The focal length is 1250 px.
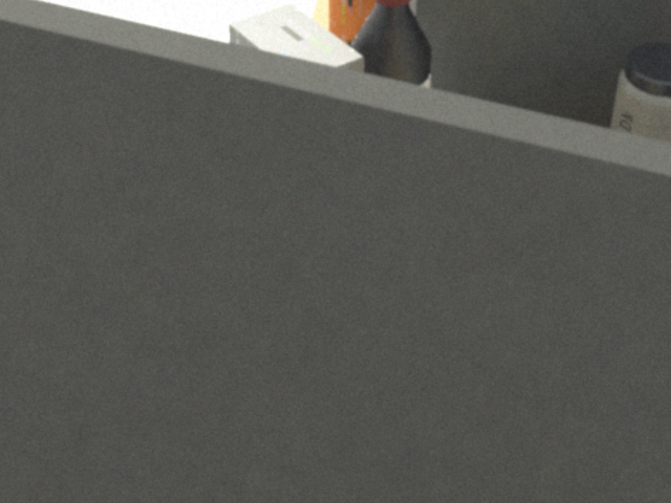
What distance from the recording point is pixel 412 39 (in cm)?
98.9

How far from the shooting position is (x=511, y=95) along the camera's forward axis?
1.111 m

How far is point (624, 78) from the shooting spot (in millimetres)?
1024

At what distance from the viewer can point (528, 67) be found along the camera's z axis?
109.1 centimetres

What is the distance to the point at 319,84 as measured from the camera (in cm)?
47.9

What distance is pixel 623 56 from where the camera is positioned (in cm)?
108.4

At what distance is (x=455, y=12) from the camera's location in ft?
3.460

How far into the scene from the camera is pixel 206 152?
51.6 centimetres

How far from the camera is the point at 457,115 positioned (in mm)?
464
